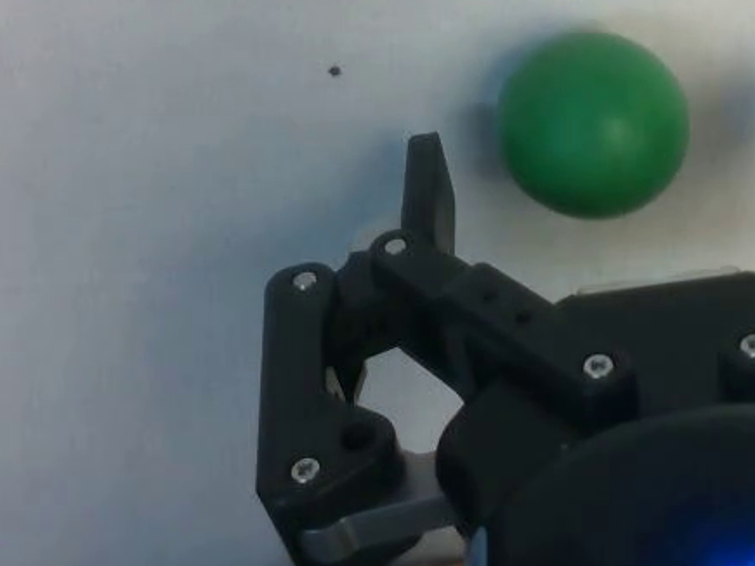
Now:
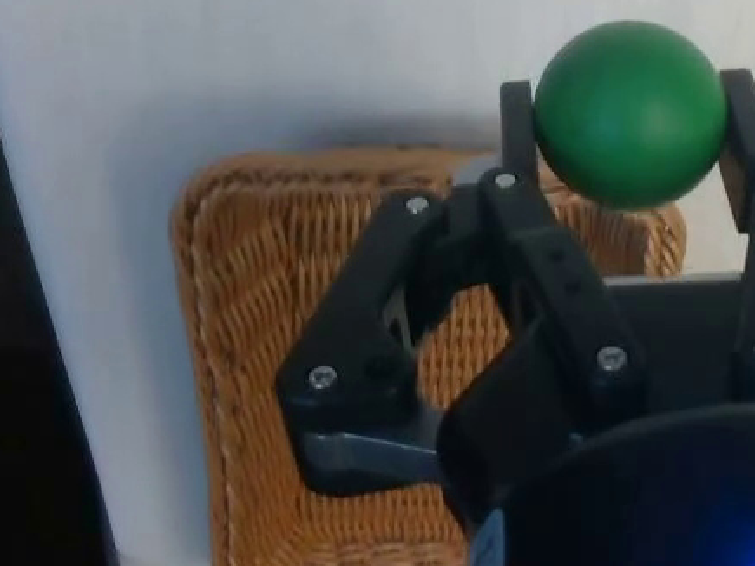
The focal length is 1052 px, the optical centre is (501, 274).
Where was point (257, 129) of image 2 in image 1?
out of view
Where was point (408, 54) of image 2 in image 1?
hidden
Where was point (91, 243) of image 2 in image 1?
out of view
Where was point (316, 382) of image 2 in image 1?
moved
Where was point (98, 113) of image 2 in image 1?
out of view
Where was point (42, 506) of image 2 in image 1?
out of view
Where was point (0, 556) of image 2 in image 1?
out of view
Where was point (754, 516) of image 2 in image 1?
on the gripper
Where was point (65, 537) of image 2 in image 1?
out of view
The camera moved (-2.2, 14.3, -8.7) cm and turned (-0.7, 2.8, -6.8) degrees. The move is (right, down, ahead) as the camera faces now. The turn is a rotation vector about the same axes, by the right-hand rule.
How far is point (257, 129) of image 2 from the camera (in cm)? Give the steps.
Match in image 1: out of view, so can't triangulate
Depth ≈ 43.9 cm
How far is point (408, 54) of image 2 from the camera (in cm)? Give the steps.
Match in image 1: hidden, so can't triangulate
Depth ≈ 42.2 cm
